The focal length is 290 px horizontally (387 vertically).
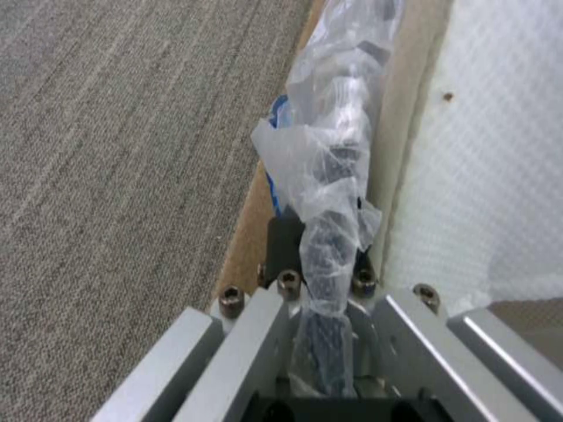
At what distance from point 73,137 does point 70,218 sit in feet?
0.315

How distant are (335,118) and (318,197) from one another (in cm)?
2.8

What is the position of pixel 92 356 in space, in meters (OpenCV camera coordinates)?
(-0.223, 0.127, 0.334)

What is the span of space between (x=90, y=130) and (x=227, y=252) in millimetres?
247

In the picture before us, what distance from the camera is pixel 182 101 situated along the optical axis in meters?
0.466

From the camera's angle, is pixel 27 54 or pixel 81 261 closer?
pixel 81 261

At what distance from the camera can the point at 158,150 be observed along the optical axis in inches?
17.01

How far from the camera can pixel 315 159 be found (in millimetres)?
114

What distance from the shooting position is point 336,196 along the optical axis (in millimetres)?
108

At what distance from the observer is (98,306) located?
0.351 metres

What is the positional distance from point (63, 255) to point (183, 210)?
15.3 centimetres

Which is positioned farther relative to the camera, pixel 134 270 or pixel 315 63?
pixel 134 270

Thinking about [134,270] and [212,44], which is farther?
[212,44]

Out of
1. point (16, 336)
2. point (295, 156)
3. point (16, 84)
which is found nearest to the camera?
point (295, 156)

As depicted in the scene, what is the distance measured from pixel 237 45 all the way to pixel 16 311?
0.436 meters

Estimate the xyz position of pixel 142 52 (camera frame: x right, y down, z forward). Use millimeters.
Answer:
(-235, -203, 480)

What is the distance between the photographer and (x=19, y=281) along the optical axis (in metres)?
0.340

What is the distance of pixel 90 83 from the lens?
17.33 inches

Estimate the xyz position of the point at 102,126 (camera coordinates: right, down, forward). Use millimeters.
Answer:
(-267, -96, 423)

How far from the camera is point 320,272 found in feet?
0.337

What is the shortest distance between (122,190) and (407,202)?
392mm

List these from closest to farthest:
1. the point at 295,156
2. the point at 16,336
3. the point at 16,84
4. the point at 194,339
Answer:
the point at 194,339
the point at 295,156
the point at 16,336
the point at 16,84

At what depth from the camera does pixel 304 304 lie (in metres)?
0.101
